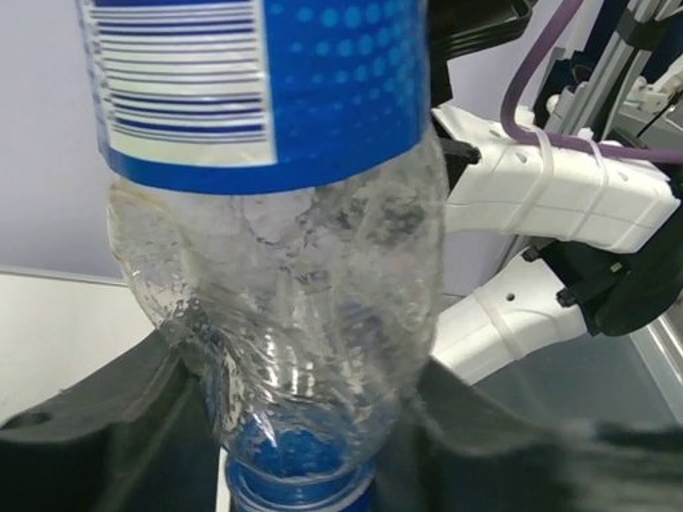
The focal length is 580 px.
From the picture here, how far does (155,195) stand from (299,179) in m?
0.020

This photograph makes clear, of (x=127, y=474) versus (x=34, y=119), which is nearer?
(x=127, y=474)

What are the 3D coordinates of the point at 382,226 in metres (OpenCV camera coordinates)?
(0.005, -0.004, 0.080)

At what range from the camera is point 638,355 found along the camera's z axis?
0.828m

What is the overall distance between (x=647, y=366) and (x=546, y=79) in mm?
422

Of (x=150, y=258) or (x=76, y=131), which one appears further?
(x=76, y=131)

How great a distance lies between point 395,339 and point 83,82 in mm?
606

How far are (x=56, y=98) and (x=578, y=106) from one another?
1.813 feet

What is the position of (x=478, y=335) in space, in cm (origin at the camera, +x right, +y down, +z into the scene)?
(10.2, 6.0, 44.1)

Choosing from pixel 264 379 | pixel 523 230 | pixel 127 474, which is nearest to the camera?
pixel 127 474

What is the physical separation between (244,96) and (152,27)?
13mm

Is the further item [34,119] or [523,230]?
[34,119]

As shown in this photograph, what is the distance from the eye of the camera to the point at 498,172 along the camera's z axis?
309mm

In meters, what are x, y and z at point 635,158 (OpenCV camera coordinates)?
(0.195, -0.065, 0.390)

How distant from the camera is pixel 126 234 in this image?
0.082 metres

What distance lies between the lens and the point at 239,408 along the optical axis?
9.0cm

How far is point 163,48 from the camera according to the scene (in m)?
0.064

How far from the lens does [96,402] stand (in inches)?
3.18

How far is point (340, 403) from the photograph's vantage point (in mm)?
89

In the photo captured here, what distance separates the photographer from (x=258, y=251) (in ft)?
0.247

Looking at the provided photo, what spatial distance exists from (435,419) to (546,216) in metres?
0.295

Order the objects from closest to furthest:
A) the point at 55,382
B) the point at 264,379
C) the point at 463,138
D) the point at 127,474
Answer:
the point at 127,474, the point at 264,379, the point at 463,138, the point at 55,382

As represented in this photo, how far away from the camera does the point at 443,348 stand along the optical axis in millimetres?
447
